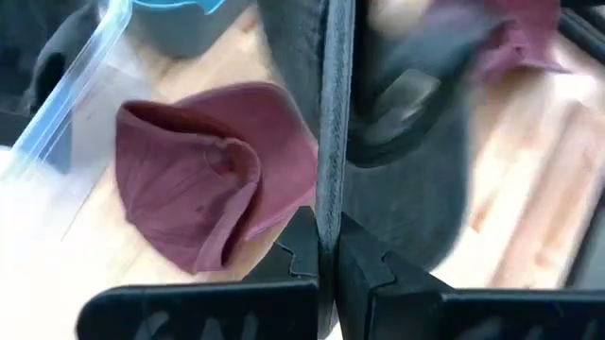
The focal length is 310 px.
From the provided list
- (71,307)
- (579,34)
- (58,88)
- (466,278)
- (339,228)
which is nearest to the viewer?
(339,228)

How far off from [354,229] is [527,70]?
562 mm

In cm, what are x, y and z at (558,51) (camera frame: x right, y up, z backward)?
(43.0, 20.7, -51.3)

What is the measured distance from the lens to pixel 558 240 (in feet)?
1.446

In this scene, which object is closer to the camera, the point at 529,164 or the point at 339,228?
the point at 339,228

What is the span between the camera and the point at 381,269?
0.213ft

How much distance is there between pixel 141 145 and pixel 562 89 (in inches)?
24.98

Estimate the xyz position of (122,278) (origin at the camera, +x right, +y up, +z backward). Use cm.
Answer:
(-19.5, -11.2, -32.4)

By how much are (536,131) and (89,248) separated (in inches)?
24.64

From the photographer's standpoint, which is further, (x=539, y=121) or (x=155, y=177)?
(x=539, y=121)

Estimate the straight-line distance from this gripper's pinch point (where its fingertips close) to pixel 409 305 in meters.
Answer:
0.065

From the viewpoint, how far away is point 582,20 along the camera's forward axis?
20.00 inches

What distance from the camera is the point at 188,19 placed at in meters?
0.281

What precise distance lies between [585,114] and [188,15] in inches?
24.07

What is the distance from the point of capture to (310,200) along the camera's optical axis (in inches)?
13.22

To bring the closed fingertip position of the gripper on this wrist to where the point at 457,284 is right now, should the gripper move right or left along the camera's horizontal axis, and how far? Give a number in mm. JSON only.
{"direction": "right", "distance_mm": 188}

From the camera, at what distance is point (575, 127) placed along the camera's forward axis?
48.9 cm

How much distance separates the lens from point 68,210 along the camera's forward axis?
1.067ft

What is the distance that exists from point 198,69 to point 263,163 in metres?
0.148

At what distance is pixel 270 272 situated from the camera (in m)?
0.063

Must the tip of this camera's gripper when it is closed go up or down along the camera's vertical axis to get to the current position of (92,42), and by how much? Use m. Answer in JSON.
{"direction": "up", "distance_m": 0.115}

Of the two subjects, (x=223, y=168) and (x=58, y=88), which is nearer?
(x=58, y=88)

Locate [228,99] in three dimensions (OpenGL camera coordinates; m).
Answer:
(-0.082, 0.079, -0.327)

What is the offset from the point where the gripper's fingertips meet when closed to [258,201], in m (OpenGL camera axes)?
(-0.062, -0.013, -0.233)

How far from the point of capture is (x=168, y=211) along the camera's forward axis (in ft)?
1.104

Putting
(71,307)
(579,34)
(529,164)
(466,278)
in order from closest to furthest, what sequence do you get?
(71,307) → (466,278) → (529,164) → (579,34)

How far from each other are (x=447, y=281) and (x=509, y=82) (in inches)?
12.89
